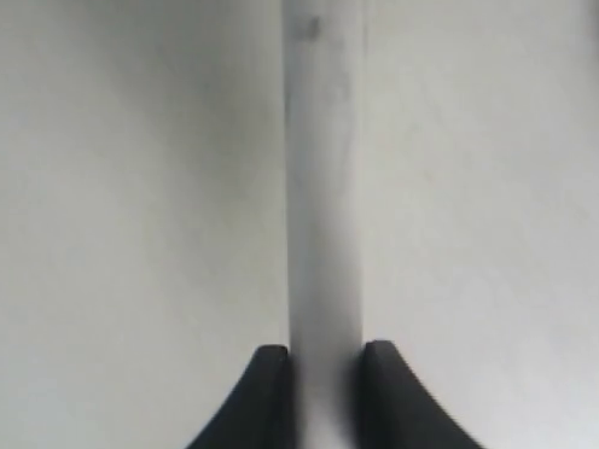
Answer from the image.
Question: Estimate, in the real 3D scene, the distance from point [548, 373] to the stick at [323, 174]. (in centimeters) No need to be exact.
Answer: 11

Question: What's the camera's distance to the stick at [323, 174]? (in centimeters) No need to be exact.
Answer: 10

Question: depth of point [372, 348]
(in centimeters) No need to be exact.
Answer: 11

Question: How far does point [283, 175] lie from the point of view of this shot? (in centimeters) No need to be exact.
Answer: 15

